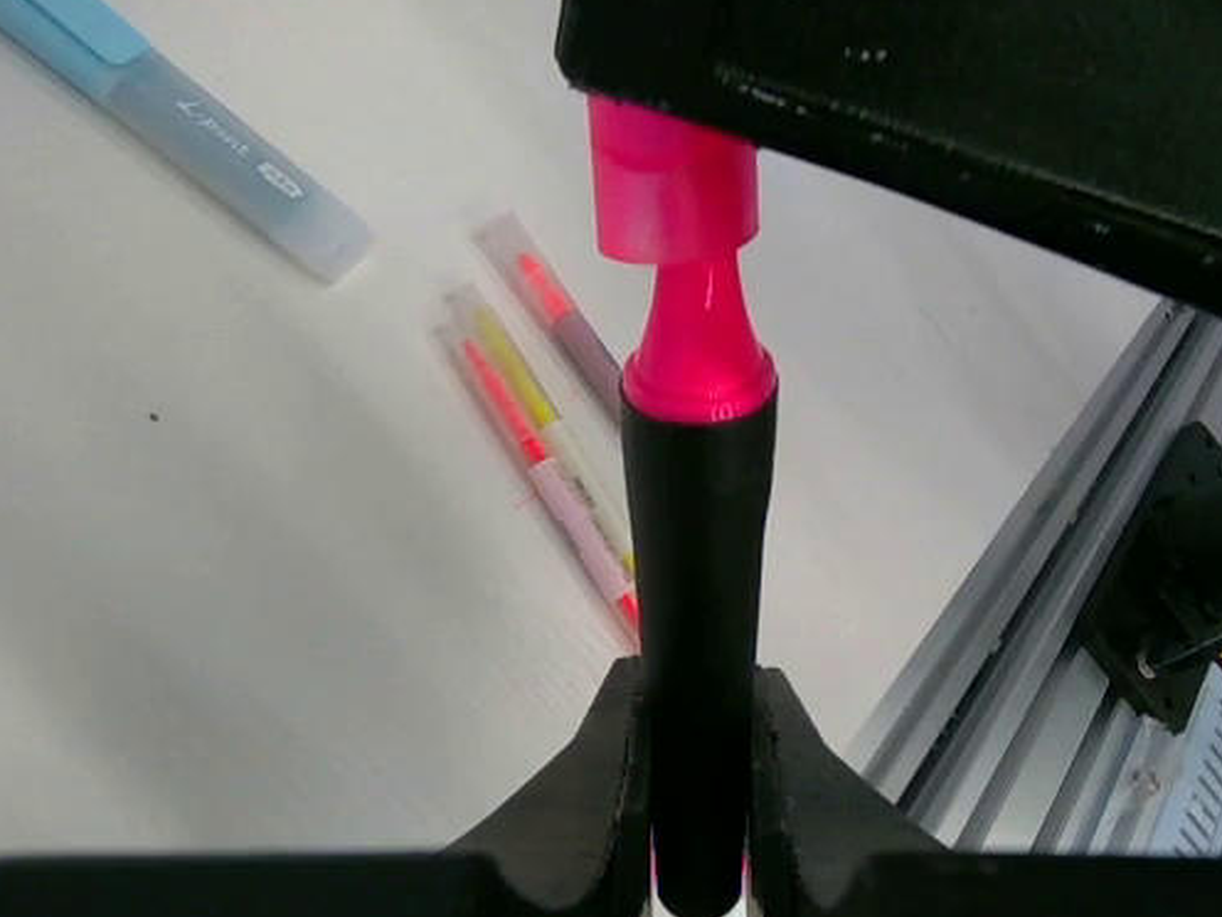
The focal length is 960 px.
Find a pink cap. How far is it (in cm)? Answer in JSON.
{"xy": [676, 183], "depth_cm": 8.6}
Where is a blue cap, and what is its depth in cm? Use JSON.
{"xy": [40, 6], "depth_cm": 25.0}
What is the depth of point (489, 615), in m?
0.28
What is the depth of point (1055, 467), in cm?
46.8
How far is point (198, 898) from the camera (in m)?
0.03
